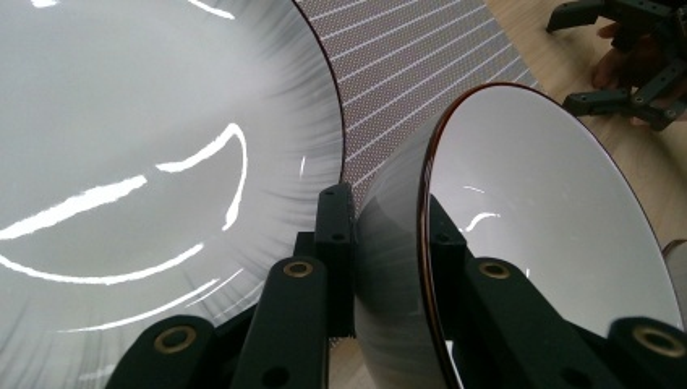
Estimate how far from the lens the wide dish at [146, 145] is. Answer in meters.
roughly 0.137 m

Estimate how far from the lens the surface at [125, 316] is. Answer in meters.
roughly 0.116 m

Estimate how far from the lens the surface at [99, 328] is. Answer in meters.
roughly 0.113 m

